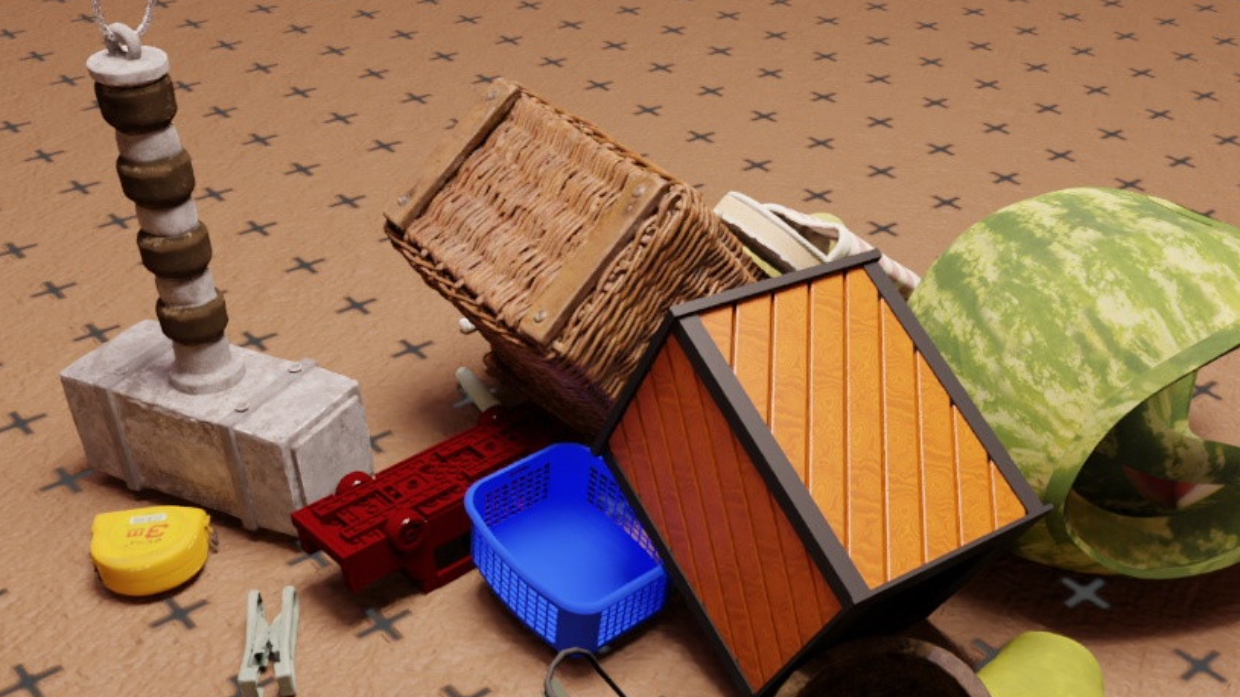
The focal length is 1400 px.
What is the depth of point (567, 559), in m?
0.775
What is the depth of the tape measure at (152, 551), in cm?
82.2
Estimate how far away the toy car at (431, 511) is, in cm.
84.4
